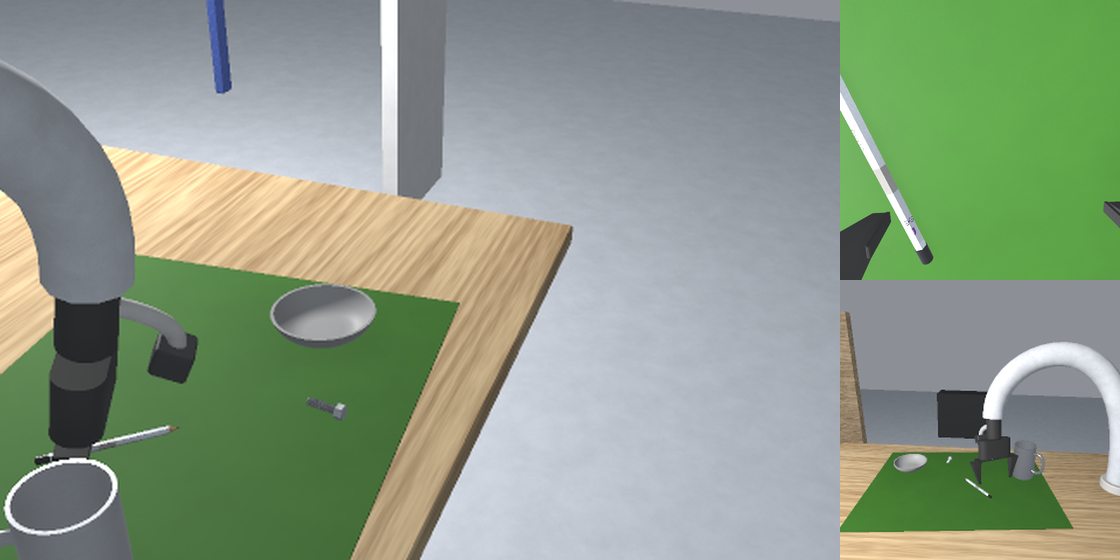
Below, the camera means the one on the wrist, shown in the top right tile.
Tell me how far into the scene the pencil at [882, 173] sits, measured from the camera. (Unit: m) 0.118 metres.
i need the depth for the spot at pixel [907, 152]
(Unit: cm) 12.1 centimetres.
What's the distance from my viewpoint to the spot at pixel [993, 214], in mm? 137 millimetres.
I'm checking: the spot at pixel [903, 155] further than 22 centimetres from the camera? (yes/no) No.
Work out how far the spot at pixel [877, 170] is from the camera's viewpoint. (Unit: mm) 117 millimetres.
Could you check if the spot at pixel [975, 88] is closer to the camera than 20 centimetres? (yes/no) Yes.
